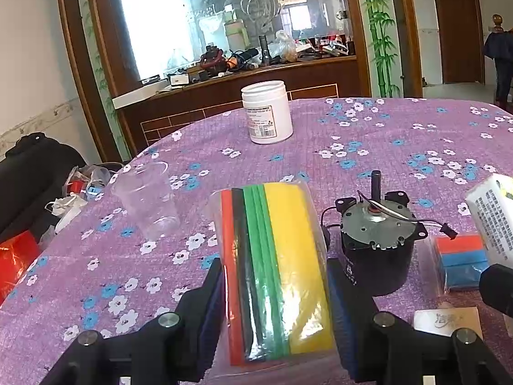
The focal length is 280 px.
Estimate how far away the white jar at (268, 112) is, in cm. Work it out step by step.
Real span: about 8.1 cm
Endpoints: (246, 116), (289, 109)
Span in pixels = sqrt((289 - 246)^2 + (116 - 109)^2) = 44 px
Distance = focal length * real span / span in pixels = 280 * 8.1 / 44 = 51.5 cm
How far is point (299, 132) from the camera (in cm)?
54.2
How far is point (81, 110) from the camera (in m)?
1.450
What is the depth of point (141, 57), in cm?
134.7
